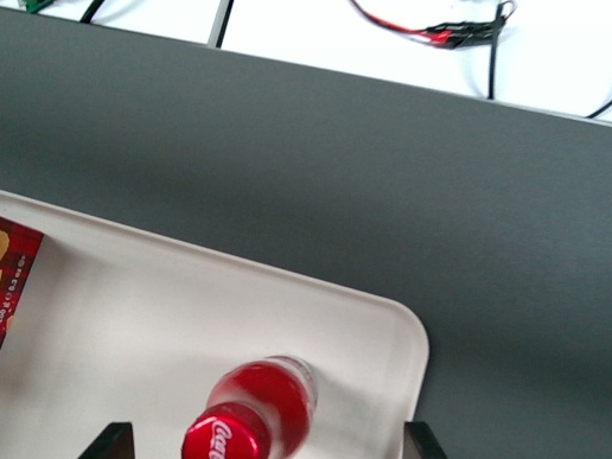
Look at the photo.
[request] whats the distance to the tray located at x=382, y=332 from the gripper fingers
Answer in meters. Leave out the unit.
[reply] 0.191
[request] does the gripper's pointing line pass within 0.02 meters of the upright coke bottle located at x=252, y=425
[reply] yes
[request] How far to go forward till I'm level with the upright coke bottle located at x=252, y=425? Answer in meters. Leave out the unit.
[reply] 0.013
